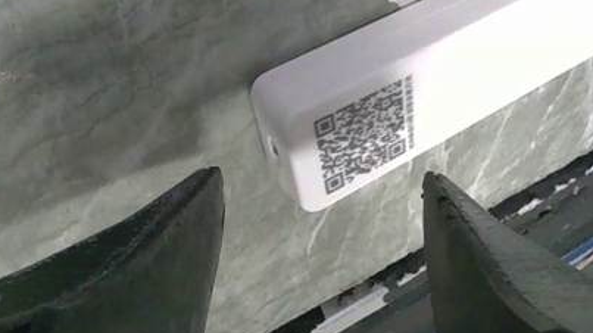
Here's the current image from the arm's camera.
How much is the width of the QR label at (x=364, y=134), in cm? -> 2.8
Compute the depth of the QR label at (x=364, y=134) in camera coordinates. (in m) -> 0.159
